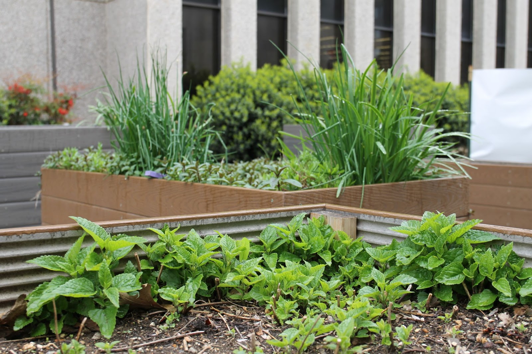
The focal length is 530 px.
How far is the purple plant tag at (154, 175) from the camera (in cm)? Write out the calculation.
Endpoints: (144, 173), (164, 176)
Physical span ≈ 13.2 cm
Span in the image = sqrt((164 - 144)^2 + (176 - 173)^2) = 20 px
Distance = focal length * physical span / span in the image = 530 * 13.2 / 20 = 349.8 cm
